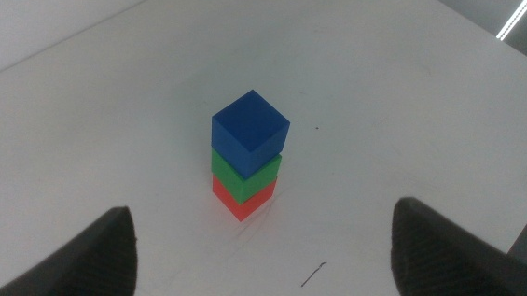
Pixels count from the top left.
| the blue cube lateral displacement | 7 mm left |
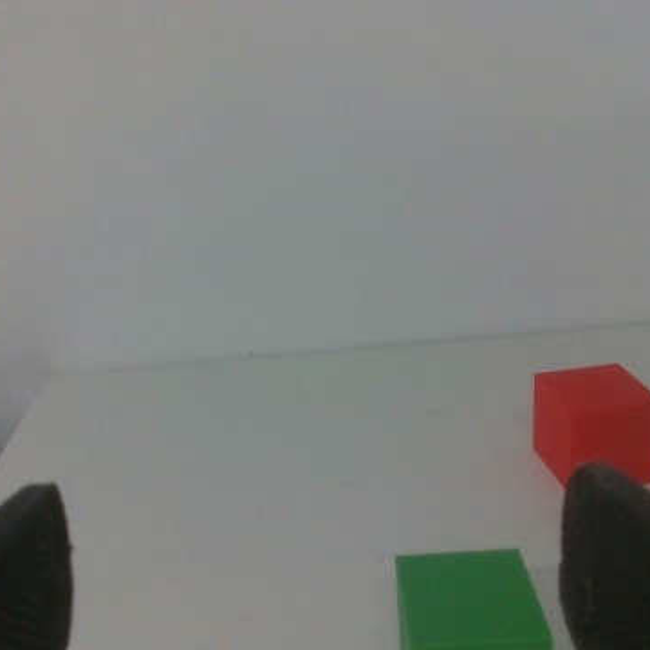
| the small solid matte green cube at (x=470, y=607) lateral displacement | 61 mm right |
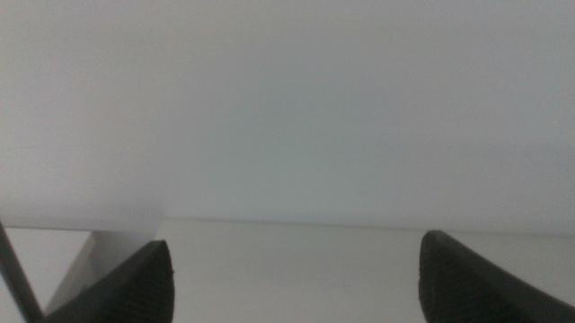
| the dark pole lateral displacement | 270 mm left |
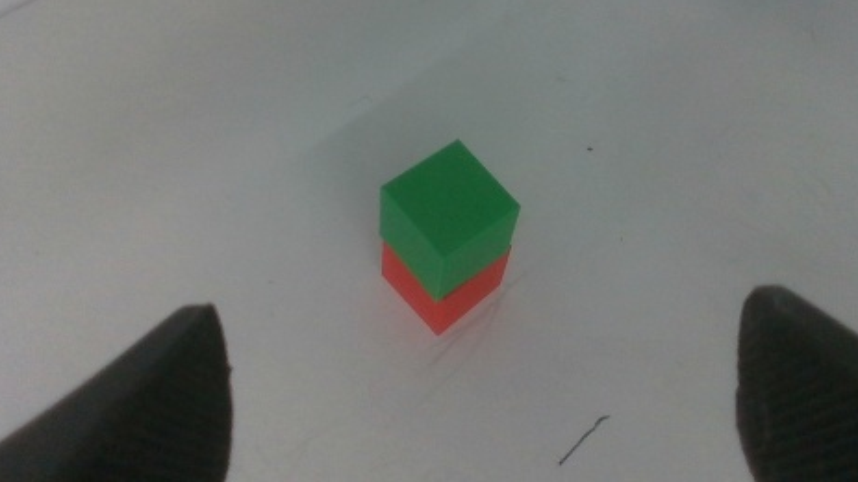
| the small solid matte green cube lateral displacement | 11 mm left |
